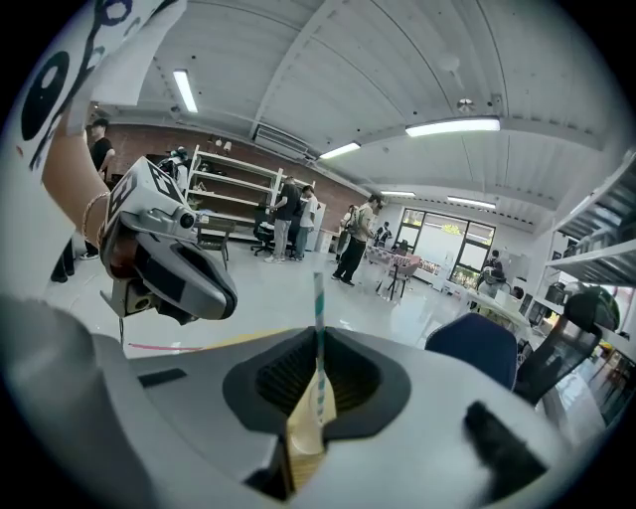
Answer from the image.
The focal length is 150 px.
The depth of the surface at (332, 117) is 225.0 centimetres.
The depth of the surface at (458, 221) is 409.7 centimetres.
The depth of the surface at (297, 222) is 349.0 centimetres.
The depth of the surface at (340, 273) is 307.6 centimetres.
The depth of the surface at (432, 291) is 404.4 centimetres.
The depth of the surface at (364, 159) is 363.4 centimetres.
